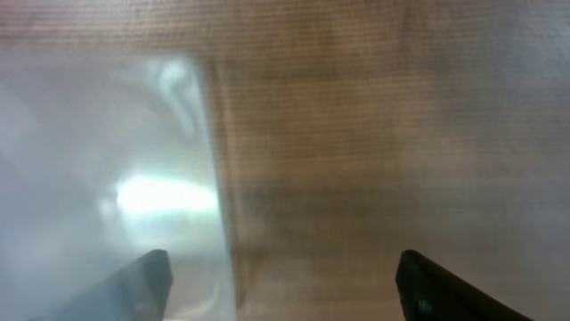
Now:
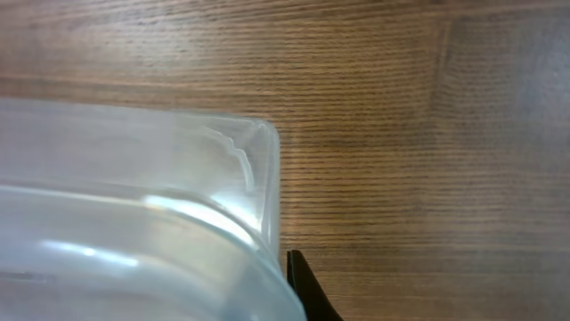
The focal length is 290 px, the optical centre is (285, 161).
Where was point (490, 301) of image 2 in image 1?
[464, 237]
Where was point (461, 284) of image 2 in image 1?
[437, 221]
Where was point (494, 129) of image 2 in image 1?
[472, 49]
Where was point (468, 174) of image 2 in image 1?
[443, 102]
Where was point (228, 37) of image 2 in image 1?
out of view
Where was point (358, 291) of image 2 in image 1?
[333, 232]
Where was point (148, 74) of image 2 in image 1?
out of view
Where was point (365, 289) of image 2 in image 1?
[340, 230]
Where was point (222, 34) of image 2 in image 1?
out of view
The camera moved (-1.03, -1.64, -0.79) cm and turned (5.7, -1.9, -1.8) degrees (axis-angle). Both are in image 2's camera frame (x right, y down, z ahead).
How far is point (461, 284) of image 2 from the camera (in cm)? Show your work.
Same point in image 1: (437, 221)
Lens distortion: small
With the camera's turn undone = (437, 221) rotated by (-5.7, 1.9, 1.8) degrees = (451, 258)
Shift in y = 258 − 284 = -26 px
Pixels from centre = 258 − 161 = 97 px
Depth = (focal length × move down − pixels from centre × move ahead) / shift = (290 × (-1.64) − 97 × (-0.79)) / (-26) = (-475.6 − (-76.63)) / (-26) = -398.97 / (-26) = 15.3 cm
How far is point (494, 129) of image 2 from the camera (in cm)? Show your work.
Same point in image 1: (472, 49)
Lens distortion: small
With the camera's turn undone = (472, 49) rotated by (-5.7, 1.9, 1.8) degrees = (483, 85)
Shift in y = 85 − 129 = -44 px
Pixels from centre = 85 − 161 = -76 px
Depth = (focal length × move down − pixels from centre × move ahead) / shift = (290 × (-1.64) − (-76) × (-0.79)) / (-44) = (-475.6 − 60.04) / (-44) = -535.64 / (-44) = 12.2 cm
